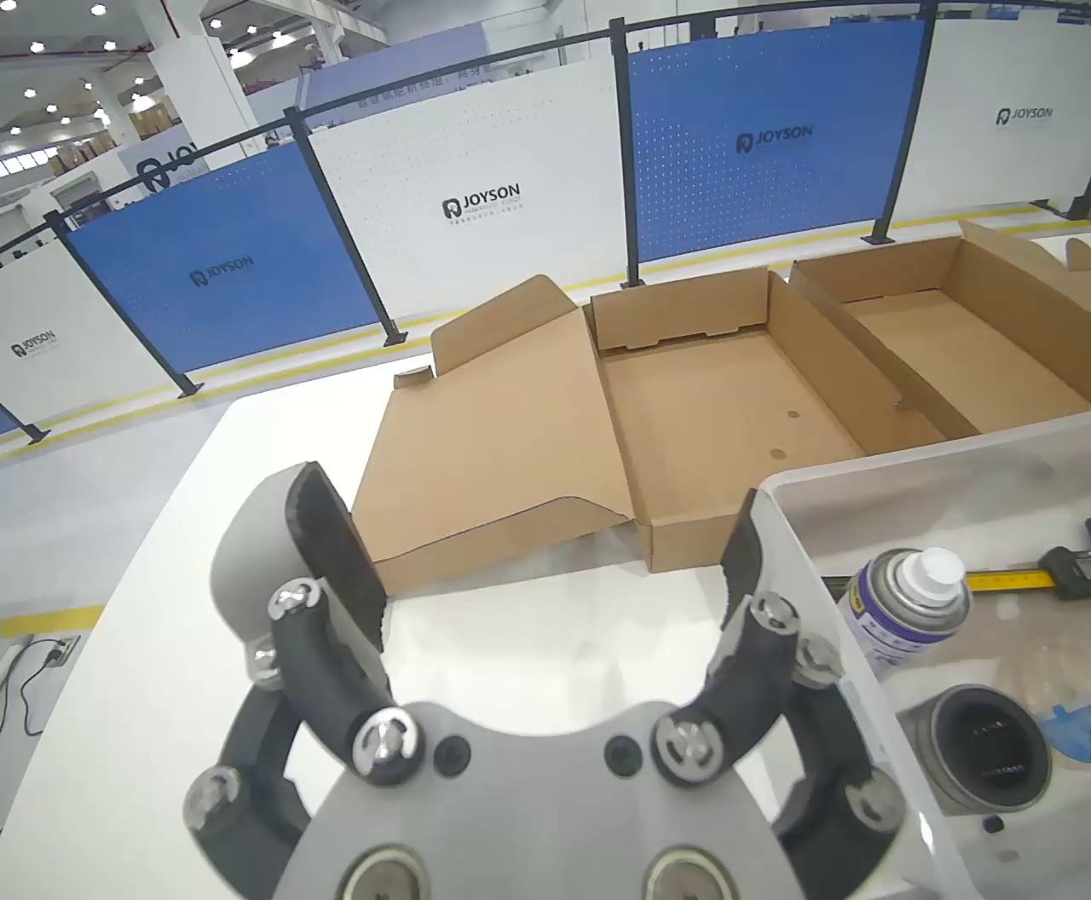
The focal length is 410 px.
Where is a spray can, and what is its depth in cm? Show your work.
Location: (902, 609)
Edges: (884, 552), (931, 644)
Apparent size = √((931 − 884)² + (644 − 552)²) = 103 px
Real size ≈ 4.4 cm
Distance from the camera = focal length × real size ÷ apparent size = 410 × 4.4 ÷ 103 = 17.5 cm
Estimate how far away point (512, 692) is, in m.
0.27
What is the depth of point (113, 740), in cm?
29.2
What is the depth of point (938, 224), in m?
2.20
